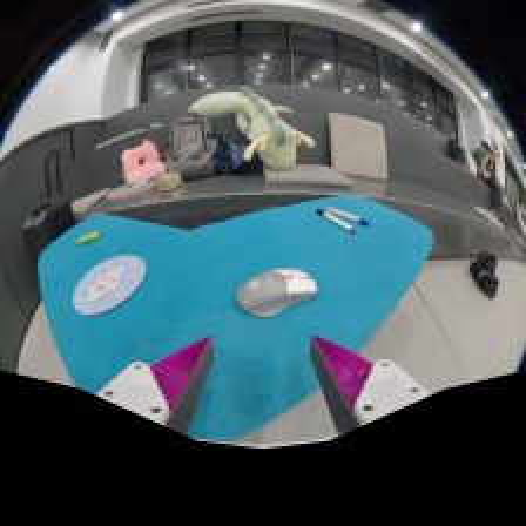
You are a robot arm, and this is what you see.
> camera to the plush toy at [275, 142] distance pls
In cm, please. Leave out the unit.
93.0
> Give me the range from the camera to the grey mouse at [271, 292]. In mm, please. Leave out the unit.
293
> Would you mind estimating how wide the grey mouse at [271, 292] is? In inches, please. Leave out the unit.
2.4
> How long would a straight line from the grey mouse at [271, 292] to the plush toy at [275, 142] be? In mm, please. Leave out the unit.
921
